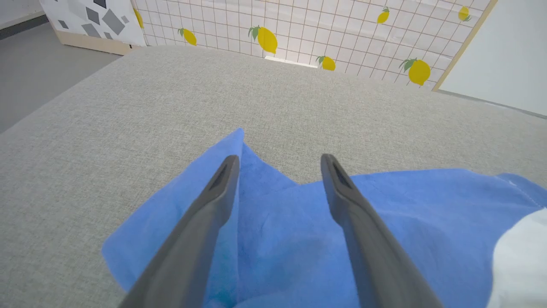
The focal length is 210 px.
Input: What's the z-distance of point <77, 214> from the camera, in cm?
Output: Around 15.1 centimetres.
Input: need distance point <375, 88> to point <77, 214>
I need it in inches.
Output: Around 14.9 inches.
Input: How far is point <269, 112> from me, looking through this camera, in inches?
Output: Around 9.6 inches.
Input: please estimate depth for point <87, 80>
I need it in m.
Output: Around 0.283 metres.
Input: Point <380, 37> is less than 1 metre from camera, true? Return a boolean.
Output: True
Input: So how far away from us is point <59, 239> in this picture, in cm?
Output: Around 13.9 centimetres.
